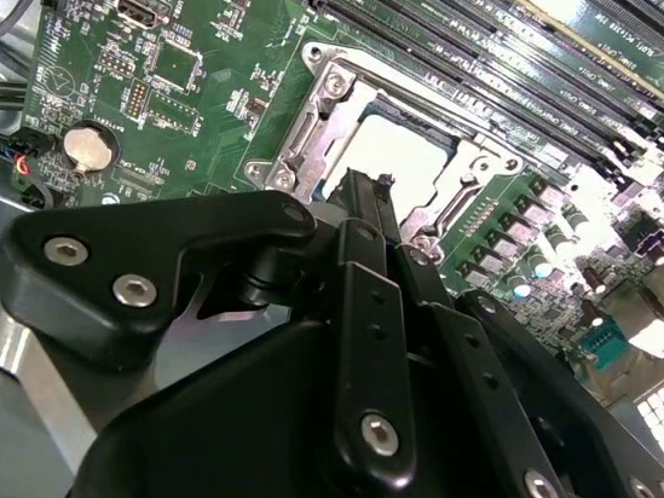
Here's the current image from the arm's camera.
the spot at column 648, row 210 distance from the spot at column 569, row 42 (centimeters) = 9.1
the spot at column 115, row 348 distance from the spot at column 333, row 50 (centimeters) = 14.3
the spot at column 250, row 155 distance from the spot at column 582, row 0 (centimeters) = 13.7
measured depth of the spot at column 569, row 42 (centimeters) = 17.3
